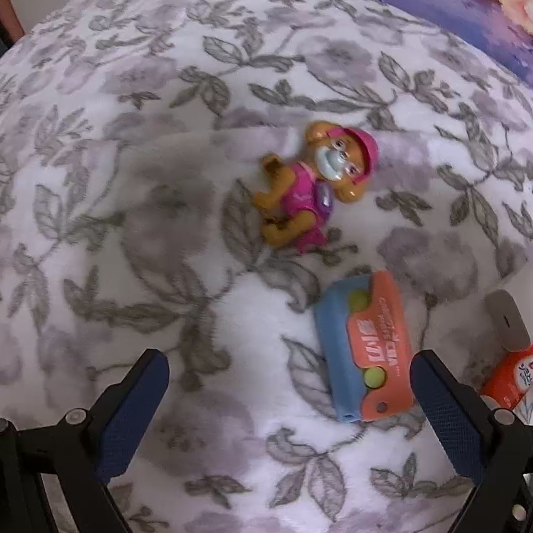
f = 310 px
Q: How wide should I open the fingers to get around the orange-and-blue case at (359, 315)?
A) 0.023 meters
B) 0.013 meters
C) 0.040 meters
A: C
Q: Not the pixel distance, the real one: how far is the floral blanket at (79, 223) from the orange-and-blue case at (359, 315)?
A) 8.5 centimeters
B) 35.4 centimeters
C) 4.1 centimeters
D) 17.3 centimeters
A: D
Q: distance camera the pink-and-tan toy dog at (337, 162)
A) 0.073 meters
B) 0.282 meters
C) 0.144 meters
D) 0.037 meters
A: C
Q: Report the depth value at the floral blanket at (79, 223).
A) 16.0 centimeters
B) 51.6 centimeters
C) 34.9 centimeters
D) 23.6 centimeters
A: A
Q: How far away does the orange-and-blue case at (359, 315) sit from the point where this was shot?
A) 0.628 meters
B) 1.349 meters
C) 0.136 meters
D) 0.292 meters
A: C
